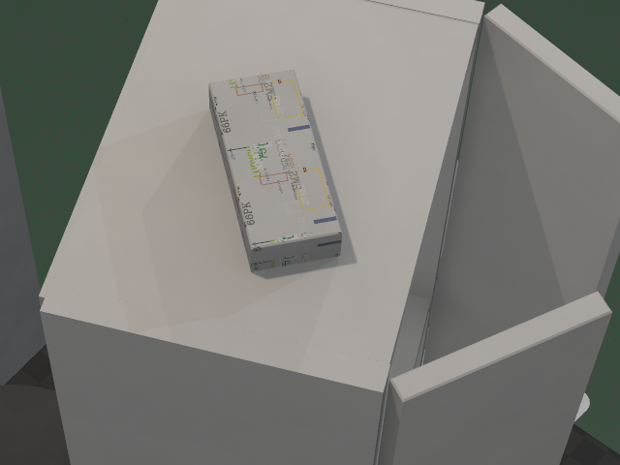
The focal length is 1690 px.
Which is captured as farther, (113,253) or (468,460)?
(468,460)

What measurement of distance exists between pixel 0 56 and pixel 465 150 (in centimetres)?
178.4

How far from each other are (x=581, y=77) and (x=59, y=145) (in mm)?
1781

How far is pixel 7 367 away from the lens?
7.346 feet

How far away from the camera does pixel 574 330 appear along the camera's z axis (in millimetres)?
844

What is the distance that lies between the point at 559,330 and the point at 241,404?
6.52 inches

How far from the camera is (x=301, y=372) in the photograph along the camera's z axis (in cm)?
82.1

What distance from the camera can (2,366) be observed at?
2.226 metres

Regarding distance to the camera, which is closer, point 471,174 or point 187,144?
point 187,144

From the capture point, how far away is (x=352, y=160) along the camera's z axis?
0.893m

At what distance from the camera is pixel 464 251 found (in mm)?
1133

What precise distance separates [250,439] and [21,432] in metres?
0.616

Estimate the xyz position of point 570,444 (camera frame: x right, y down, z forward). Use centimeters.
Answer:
(22.9, 18.6, 148.6)

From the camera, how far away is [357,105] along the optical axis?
914 mm

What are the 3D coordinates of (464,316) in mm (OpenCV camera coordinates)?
(109, 59, 1189)

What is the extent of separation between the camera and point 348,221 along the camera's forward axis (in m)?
0.872

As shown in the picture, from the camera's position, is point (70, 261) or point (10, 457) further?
point (10, 457)
